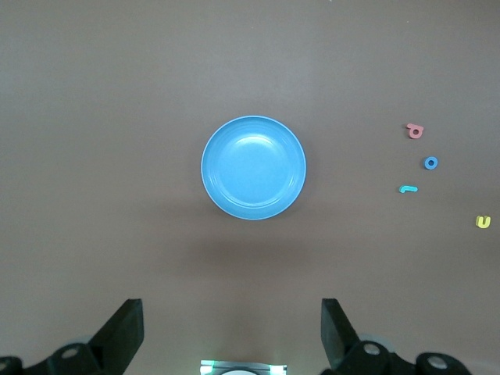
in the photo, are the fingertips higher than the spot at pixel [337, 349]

yes

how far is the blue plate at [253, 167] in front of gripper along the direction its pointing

43.2cm

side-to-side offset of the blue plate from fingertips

right: 1.2cm

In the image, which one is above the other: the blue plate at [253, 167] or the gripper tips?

the blue plate at [253, 167]

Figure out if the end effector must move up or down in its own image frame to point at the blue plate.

up

